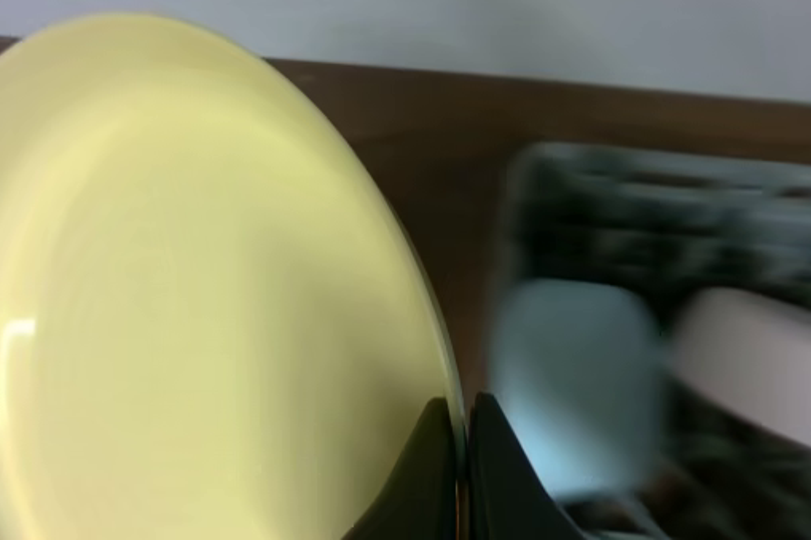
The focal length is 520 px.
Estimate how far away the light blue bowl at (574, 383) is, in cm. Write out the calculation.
Real size ≈ 10.7 cm
Edge pixels: (567, 280), (585, 498)
Size in pixels = √((585 - 567)² + (498 - 280)²) = 219 px
Depth = focal length · real size / size in pixels = 520 · 10.7 / 219 = 25.4 cm
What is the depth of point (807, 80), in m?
0.419
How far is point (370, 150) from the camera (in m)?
0.425
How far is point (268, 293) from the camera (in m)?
0.132
